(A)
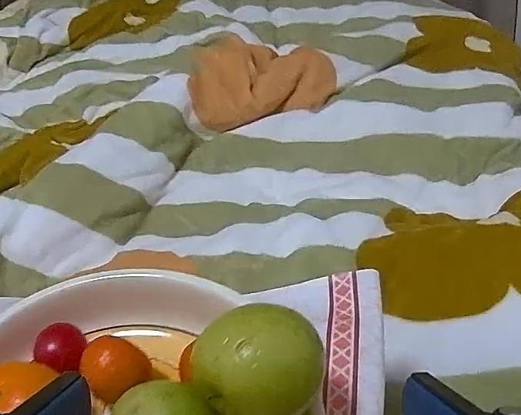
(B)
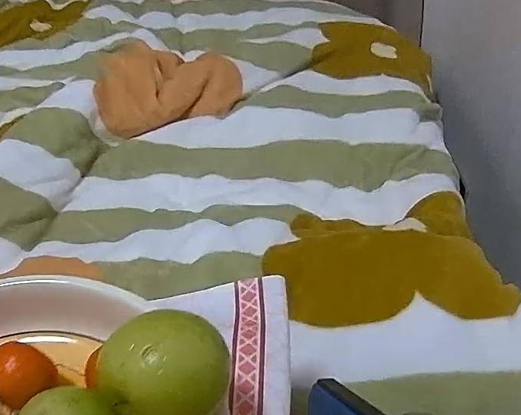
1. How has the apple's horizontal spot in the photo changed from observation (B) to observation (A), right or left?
right
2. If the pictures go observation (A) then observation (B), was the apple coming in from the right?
yes
